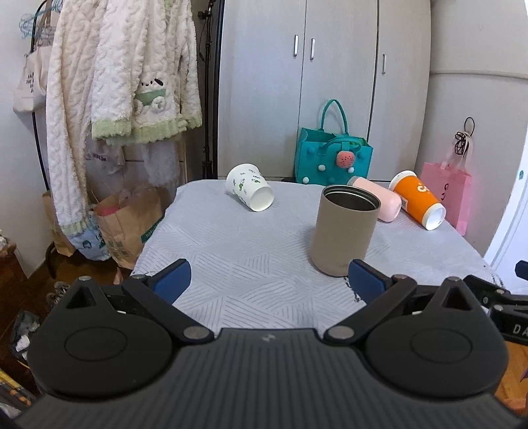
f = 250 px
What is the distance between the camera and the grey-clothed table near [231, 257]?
32.5 centimeters
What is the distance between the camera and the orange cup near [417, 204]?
44.5 centimeters
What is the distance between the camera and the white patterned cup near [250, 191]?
42.9 centimeters
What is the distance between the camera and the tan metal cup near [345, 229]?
27.2 centimeters
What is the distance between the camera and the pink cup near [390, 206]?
42.7 centimeters
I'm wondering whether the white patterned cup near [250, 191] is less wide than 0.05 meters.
no
